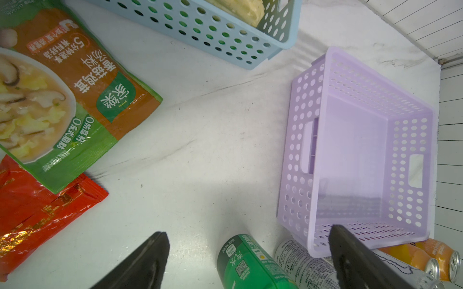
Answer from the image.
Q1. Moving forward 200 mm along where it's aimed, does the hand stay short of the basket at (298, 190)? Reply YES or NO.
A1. NO

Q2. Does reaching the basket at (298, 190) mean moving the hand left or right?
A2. Hmm, right.

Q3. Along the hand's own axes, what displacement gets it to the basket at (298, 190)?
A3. Go 81 mm to the right, 66 mm down and 114 mm forward.

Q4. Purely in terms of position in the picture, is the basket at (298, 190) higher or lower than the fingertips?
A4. In the picture, the basket at (298, 190) appears higher than the fingertips.

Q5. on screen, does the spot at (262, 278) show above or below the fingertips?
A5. In the photo, the spot at (262, 278) is below the fingertips.

